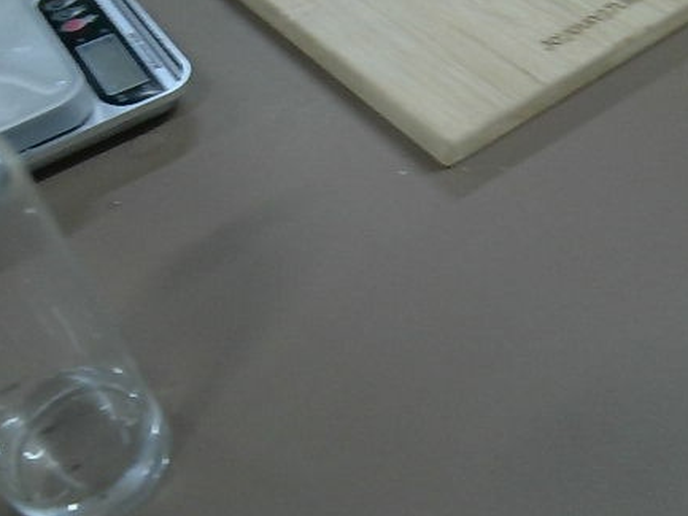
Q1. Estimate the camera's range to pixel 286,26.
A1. Looks like 0.438 m.

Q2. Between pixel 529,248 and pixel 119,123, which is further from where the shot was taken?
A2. It's pixel 119,123.

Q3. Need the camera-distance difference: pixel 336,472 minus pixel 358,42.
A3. That's about -0.140 m.

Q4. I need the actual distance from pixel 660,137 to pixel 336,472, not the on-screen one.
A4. ~0.231 m

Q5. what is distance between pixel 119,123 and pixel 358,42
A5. Roughly 0.136 m.

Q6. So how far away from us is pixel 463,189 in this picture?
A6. Close to 0.356 m.

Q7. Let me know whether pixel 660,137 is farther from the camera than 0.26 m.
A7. yes

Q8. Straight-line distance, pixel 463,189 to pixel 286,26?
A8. They're about 0.160 m apart.

